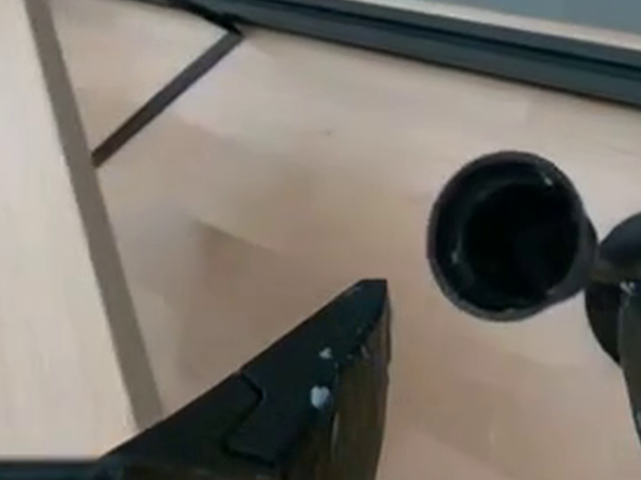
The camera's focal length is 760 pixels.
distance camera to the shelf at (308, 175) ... 38.9 centimeters
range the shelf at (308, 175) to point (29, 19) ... 14.9 centimeters
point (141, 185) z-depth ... 46.5 centimeters
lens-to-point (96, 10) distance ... 52.7 centimeters
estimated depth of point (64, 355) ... 24.8 centimeters
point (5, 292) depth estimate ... 27.1 centimeters
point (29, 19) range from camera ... 29.4 centimeters
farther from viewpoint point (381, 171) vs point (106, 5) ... Point (106, 5)
